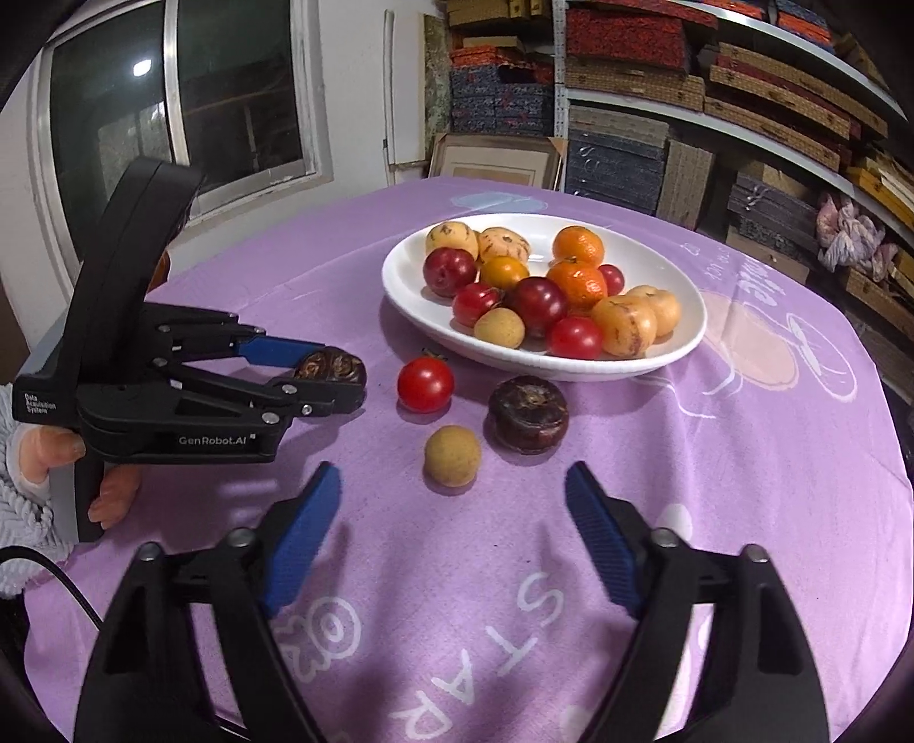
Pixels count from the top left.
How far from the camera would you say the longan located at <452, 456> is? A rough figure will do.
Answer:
15 centimeters
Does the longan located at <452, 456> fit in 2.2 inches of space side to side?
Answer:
Yes
